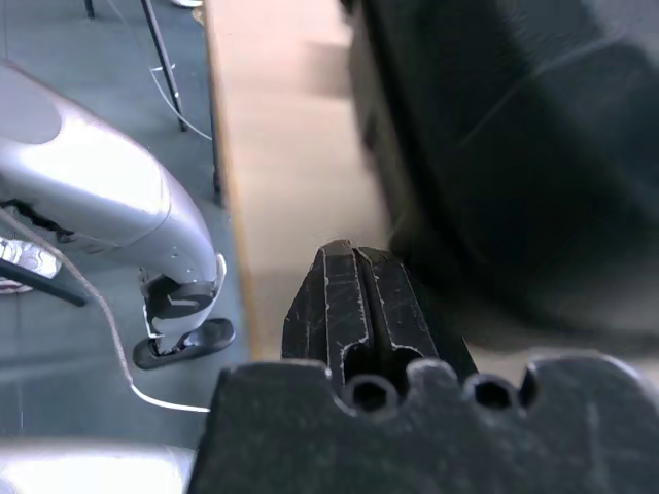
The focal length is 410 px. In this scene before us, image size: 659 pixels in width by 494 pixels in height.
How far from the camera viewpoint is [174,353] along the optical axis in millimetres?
748

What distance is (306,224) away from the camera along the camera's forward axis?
0.122m

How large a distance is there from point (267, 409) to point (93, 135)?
1.025 ft

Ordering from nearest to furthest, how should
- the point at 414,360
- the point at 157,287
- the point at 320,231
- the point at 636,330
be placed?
1. the point at 414,360
2. the point at 636,330
3. the point at 320,231
4. the point at 157,287

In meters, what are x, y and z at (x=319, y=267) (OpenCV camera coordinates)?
(-0.001, 0.004, 0.079)

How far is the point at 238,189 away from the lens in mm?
125

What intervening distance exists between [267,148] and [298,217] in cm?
2.8

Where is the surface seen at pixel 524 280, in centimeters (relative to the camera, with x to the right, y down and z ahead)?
(3.8, 0.7, 7.7)

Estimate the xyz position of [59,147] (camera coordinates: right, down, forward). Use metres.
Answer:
(-0.178, -0.065, 0.271)

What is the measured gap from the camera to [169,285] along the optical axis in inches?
18.47

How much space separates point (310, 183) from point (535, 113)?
0.076 m

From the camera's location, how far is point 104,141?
303 millimetres

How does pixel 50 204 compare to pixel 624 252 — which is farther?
pixel 50 204

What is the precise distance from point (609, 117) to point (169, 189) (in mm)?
351

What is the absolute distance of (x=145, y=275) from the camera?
0.487m

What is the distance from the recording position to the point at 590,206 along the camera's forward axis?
0.062 metres

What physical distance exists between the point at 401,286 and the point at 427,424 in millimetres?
31

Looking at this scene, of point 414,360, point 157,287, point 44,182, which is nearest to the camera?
point 414,360

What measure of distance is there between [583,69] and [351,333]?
5.5 cm

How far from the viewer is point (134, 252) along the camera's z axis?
36.6 centimetres

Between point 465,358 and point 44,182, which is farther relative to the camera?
point 44,182

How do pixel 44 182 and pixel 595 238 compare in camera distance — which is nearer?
pixel 595 238

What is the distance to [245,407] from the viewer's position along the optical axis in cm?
4.8
